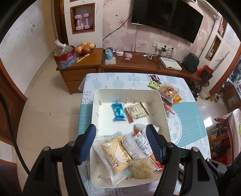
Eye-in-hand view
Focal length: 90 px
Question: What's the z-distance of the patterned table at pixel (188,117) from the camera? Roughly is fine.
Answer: 391 millimeters

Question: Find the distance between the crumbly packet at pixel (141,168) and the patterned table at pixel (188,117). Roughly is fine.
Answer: 365 millimeters

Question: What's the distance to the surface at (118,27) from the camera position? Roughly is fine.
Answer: 908 millimeters

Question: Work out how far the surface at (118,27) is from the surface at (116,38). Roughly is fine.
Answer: 181 millimeters

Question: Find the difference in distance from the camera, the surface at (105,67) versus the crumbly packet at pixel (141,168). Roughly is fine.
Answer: 801 millimeters

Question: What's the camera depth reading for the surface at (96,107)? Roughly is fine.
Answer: 335 millimeters

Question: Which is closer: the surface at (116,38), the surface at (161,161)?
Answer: the surface at (161,161)

